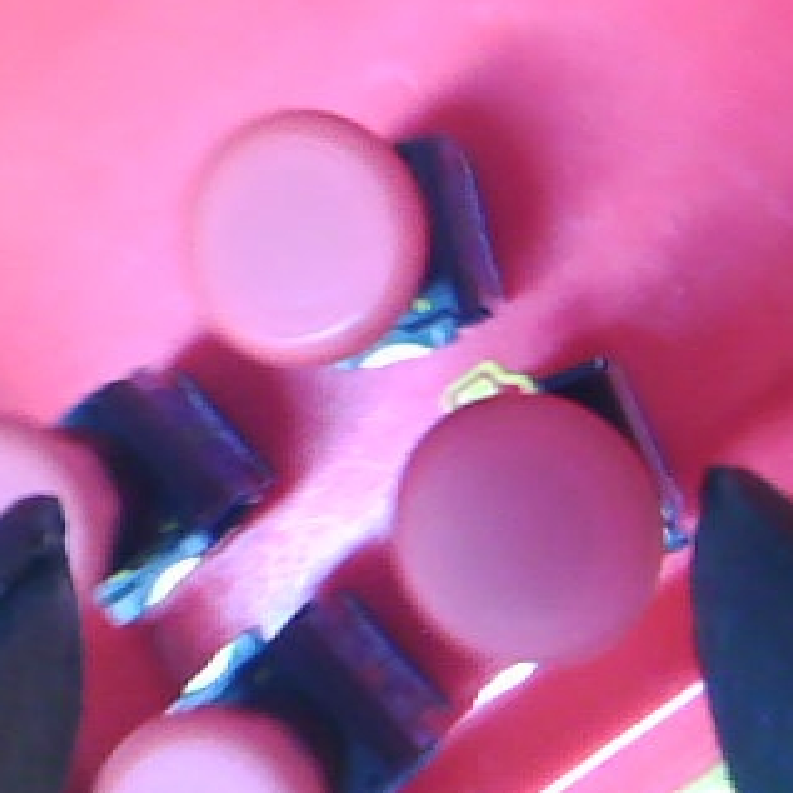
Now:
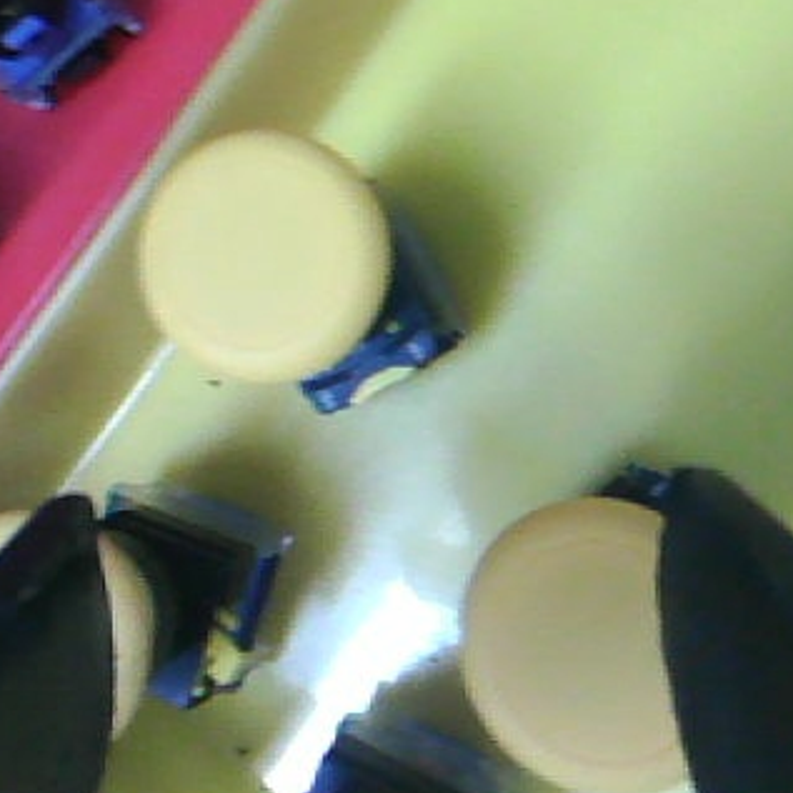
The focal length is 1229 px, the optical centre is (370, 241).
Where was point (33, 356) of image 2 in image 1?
out of view
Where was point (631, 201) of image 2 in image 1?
out of view
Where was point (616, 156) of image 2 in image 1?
out of view
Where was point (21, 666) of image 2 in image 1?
on the gripper
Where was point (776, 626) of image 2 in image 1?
on the gripper
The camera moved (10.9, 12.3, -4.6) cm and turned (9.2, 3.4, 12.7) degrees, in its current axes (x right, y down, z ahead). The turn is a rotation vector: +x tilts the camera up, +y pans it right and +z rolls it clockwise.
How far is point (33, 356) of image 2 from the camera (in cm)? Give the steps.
Match in image 1: out of view, so can't triangulate
Depth: about 24.3 cm
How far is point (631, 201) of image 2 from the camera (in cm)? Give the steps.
Match in image 1: out of view, so can't triangulate
Depth: about 24.7 cm
